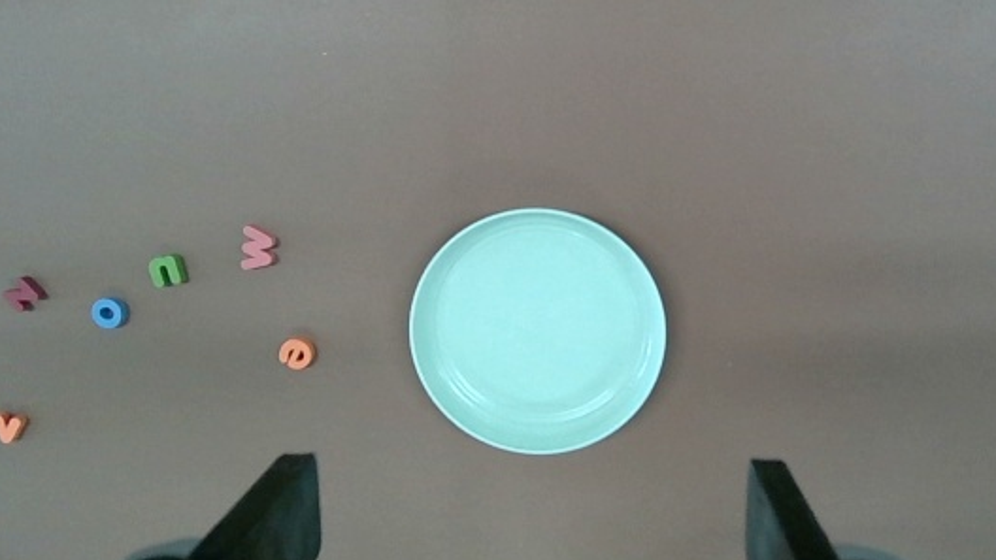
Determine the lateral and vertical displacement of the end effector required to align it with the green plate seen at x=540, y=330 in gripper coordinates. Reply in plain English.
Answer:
The sideways and vertical offset from the gripper's axis to the green plate seen at x=540, y=330 is 23 millimetres to the left and 85 millimetres down.
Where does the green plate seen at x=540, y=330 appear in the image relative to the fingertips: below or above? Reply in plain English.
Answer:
In the image, the green plate seen at x=540, y=330 is above the fingertips.
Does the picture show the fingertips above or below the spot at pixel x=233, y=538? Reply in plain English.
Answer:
The fingertips appear above the spot at pixel x=233, y=538 in the picture.
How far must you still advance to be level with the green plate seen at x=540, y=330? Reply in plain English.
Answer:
The axial distance from the jaws to the green plate seen at x=540, y=330 is 413 millimetres.
